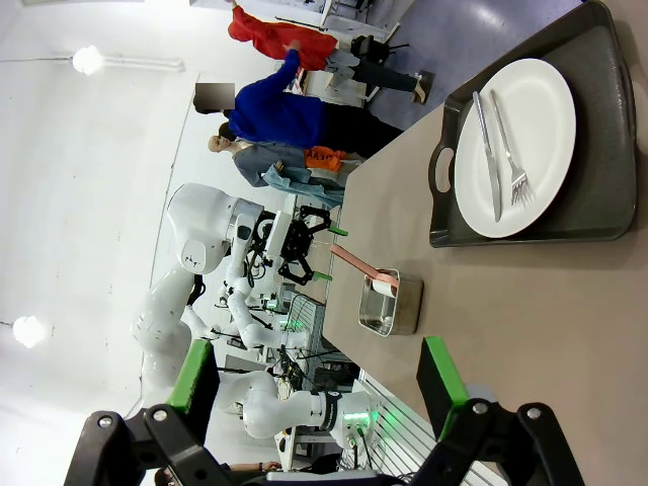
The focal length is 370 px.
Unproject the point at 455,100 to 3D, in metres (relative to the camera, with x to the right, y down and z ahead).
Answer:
(0.234, -0.267, 0.598)

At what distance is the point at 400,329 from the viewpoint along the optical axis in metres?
0.641

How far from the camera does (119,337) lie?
4334 millimetres

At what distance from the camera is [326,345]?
2178 millimetres

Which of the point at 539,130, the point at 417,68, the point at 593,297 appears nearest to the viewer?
the point at 593,297

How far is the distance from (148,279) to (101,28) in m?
3.394

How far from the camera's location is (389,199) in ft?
2.956

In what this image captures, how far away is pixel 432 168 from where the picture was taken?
64.2 centimetres

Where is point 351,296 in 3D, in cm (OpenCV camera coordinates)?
(7.6, 13.3, 104.0)

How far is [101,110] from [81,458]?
17.902ft

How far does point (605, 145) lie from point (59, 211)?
5430mm

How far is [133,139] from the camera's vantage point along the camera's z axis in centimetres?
433.3

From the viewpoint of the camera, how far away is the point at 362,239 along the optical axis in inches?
40.95

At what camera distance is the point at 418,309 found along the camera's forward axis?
64.9cm

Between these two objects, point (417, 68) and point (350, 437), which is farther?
point (417, 68)

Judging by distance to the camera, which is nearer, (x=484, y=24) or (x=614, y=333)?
(x=614, y=333)

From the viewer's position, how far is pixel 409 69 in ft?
9.073

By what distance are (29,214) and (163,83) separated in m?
2.629

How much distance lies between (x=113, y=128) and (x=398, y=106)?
12.299ft

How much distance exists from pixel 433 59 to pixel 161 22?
331.1cm

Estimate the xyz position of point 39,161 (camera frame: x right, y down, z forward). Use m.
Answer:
(-3.965, -1.222, 3.922)

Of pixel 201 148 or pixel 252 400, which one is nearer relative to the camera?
pixel 252 400

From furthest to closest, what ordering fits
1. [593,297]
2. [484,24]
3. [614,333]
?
[484,24] > [593,297] > [614,333]
